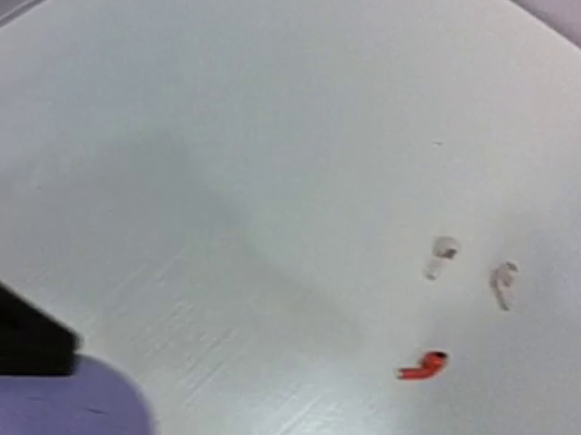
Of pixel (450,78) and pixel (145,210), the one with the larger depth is pixel (450,78).
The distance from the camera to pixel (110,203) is 42 cm.
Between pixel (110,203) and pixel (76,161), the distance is 5 cm.
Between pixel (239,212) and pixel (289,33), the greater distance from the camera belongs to pixel (289,33).
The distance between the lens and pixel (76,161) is 44 cm.
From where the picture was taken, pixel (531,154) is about 47 cm away.
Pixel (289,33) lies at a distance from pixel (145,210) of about 21 cm.
